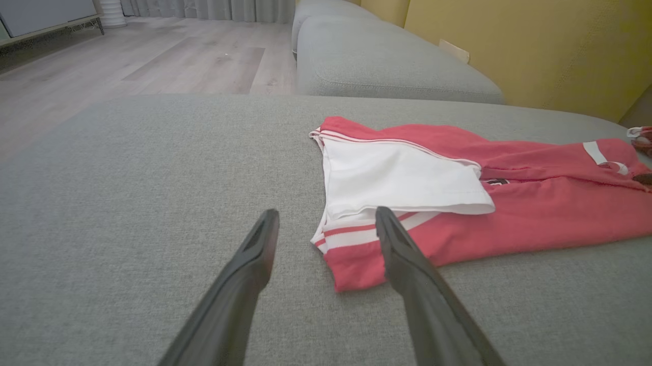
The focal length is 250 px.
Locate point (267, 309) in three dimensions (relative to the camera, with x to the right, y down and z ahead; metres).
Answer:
(-0.036, 0.072, 0.153)

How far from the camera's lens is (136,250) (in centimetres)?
17.1

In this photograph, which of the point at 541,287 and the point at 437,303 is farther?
the point at 541,287

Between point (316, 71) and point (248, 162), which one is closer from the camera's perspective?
point (248, 162)

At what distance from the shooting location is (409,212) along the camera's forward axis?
0.636 ft

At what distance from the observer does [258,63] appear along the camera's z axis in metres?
1.78

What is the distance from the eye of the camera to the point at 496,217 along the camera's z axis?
7.85 inches

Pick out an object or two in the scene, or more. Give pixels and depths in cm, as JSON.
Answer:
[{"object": "yellow wall", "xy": [535, 45], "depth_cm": 62.8}]

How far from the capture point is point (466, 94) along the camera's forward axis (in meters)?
0.64

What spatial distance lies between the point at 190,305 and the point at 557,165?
35.9 centimetres

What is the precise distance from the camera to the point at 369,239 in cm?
17.4

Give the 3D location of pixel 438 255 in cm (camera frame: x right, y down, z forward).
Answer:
(7.8, 4.3, 17.1)

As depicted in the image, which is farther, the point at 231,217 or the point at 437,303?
the point at 231,217

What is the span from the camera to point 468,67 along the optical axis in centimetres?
76.7

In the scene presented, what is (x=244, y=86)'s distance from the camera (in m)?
1.43

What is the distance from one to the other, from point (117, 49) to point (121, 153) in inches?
92.77

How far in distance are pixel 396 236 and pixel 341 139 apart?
0.19 metres

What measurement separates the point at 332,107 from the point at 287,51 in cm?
205.8
